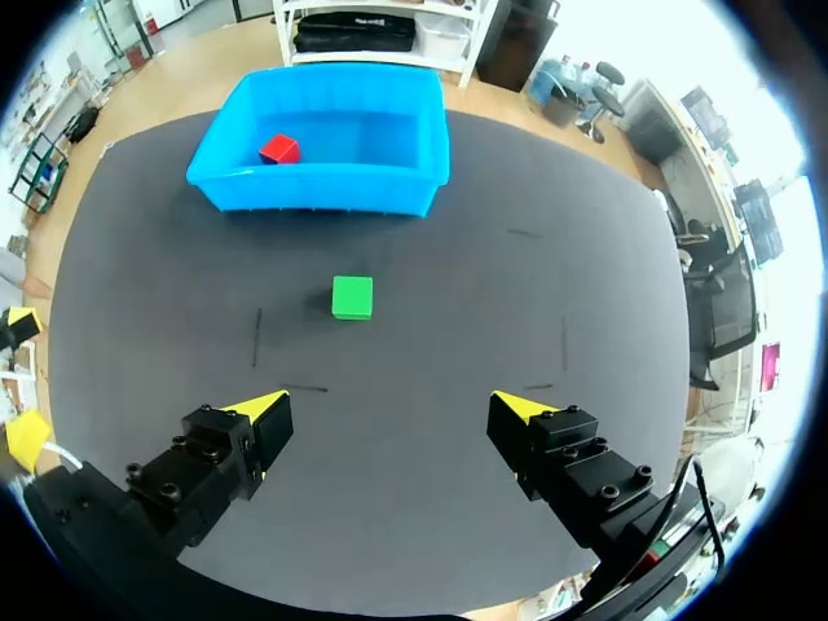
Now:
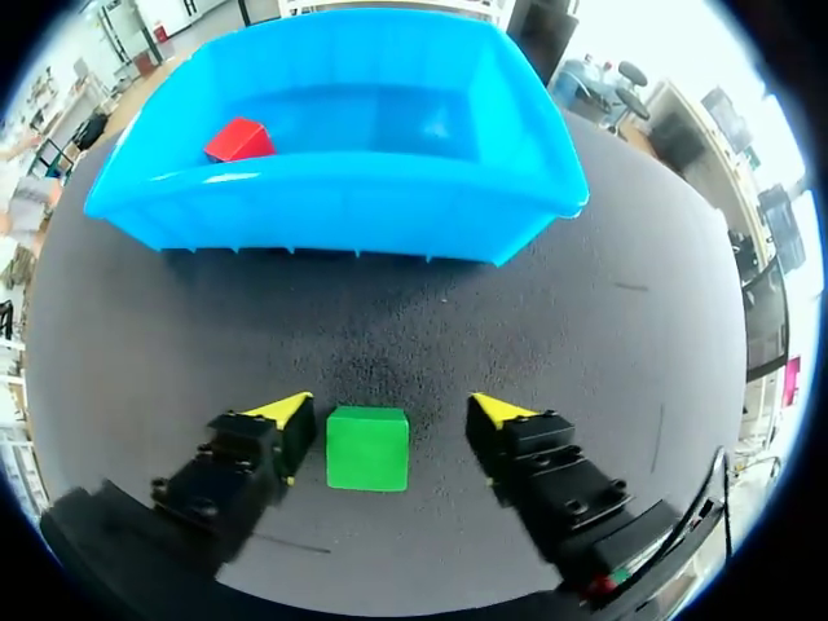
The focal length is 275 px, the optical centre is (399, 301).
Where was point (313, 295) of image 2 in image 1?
[324, 232]
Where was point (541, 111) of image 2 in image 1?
[438, 138]
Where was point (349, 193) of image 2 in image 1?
[347, 180]
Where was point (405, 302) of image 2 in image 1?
[372, 234]
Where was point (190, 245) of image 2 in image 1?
[250, 207]
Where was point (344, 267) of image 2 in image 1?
[338, 217]
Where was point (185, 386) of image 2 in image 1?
[243, 285]
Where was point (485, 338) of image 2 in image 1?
[414, 253]
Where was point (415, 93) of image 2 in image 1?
[384, 118]
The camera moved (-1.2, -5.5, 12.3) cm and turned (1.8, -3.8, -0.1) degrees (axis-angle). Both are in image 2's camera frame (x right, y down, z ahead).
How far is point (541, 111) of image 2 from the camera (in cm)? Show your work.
In image 1: (438, 138)
Lens distortion: too large to triangulate
Depth ≈ 8.1 cm
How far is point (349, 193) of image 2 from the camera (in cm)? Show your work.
In image 1: (347, 180)
Lens distortion: too large to triangulate
Depth ≈ 8.2 cm
